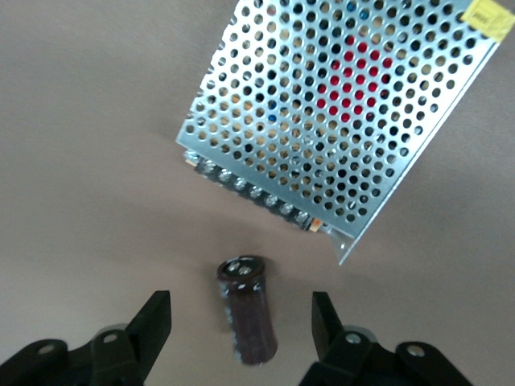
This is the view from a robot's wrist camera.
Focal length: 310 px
Input: If I add a logo on one half, which half keeps it off the part of the perforated metal box near <338, 112>, left or right?
Output: left
Input: Measuring x from the photo's centre, increasing to the right, is the perforated metal box near <338, 112>'s horizontal error positive or negative?
Output: positive
